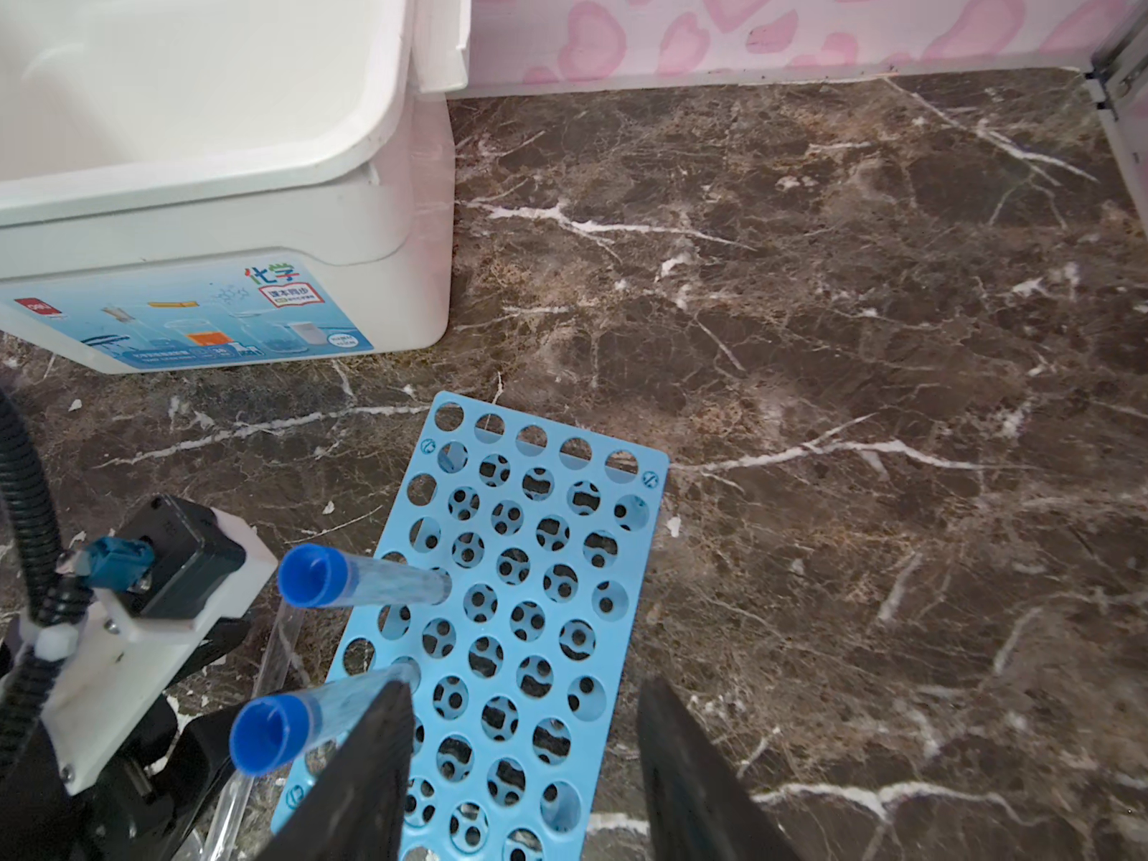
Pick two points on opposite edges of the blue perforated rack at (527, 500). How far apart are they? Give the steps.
Physical size: about 12.4 cm
Edges: (357, 608), (621, 669)
Size in pixels = sqrt((621 - 357)^2 + (669 - 608)^2) = 271 px
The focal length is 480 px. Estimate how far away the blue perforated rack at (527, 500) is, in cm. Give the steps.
Depth = focal length * physical size / size in pixels = 480 * 12.4 / 271 = 22.0 cm
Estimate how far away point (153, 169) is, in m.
0.180
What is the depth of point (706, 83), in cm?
39.4
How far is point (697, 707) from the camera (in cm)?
25.0
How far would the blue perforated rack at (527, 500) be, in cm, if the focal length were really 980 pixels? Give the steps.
Depth = focal length * physical size / size in pixels = 980 * 12.4 / 271 = 44.8 cm
